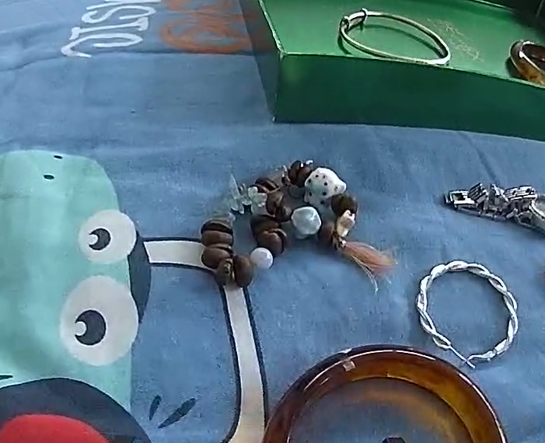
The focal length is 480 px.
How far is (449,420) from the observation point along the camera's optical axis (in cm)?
13.3

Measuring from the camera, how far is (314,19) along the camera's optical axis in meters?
0.293

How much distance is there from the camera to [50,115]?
21.0cm

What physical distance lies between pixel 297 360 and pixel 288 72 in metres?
0.115

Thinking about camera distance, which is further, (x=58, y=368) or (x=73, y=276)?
(x=73, y=276)

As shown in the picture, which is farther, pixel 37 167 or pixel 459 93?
pixel 459 93

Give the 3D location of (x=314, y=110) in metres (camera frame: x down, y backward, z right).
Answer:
(-0.050, -0.209, 0.018)

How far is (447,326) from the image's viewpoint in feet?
0.510

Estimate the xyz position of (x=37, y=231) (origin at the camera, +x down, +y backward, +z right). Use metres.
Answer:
(0.001, -0.166, -0.088)

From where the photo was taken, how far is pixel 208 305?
15.3 cm

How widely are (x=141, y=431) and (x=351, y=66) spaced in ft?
0.526

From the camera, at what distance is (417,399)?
138 millimetres

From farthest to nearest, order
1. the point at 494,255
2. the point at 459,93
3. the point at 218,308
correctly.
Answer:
1. the point at 459,93
2. the point at 494,255
3. the point at 218,308

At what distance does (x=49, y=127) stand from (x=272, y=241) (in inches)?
4.84

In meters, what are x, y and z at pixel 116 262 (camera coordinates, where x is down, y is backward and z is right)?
(0.013, -0.160, -0.054)

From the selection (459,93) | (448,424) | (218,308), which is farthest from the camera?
(459,93)

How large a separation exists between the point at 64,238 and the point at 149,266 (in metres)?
0.036

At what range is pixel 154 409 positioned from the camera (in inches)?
5.10

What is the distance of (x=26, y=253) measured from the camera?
6.29 inches

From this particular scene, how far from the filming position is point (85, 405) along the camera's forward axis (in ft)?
0.419

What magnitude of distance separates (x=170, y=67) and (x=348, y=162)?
109 mm

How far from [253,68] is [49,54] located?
12.2 centimetres

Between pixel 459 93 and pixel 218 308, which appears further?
pixel 459 93
